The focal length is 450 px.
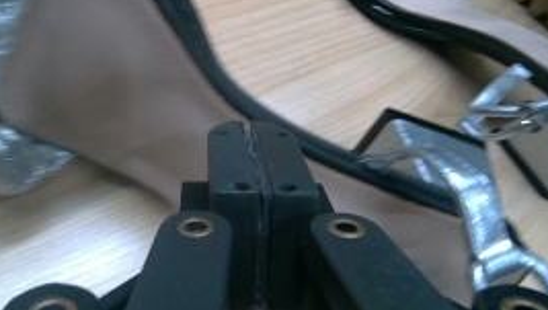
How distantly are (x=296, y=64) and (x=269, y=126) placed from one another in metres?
0.13

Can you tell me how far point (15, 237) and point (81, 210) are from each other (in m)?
0.02

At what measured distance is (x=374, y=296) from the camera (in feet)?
0.20

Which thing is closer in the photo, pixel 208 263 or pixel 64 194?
pixel 208 263

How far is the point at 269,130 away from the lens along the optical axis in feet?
0.41

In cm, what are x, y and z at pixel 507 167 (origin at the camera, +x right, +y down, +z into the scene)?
(13.0, 0.7, 26.8)

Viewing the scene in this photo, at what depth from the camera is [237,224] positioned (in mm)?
87

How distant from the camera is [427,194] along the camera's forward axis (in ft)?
0.48

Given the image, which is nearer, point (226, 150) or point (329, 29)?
point (226, 150)

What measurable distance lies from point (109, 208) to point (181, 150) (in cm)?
3.7

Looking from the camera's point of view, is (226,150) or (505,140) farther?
(505,140)

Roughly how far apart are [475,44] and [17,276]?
10.68 inches

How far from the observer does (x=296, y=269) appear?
89mm

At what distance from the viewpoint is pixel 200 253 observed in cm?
6.9

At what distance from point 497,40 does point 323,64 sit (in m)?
0.10

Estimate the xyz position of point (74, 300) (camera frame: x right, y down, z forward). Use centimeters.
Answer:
(-2.8, 2.0, 5.8)

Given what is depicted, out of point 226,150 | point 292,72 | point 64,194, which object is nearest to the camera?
point 226,150

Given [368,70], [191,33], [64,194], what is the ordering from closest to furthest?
[191,33] → [64,194] → [368,70]

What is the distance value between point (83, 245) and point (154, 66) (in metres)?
0.07

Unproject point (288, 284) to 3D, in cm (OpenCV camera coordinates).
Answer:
(0.3, 2.6, 9.0)

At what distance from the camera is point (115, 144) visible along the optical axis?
0.493ft

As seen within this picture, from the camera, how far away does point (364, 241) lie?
0.07 meters

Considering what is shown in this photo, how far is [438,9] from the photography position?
308 millimetres
